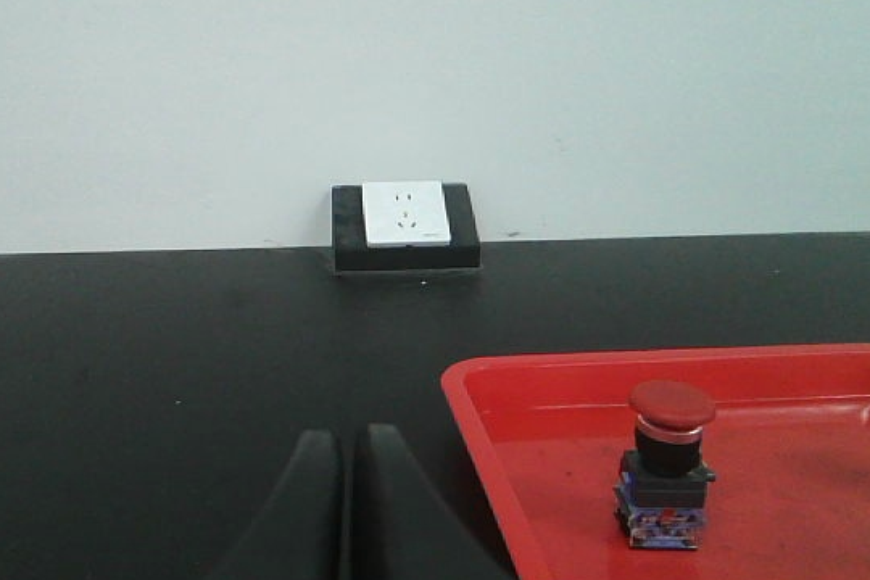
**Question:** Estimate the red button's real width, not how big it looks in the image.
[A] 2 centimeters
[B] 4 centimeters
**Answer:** B

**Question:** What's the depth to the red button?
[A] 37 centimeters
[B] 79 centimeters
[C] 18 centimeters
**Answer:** A

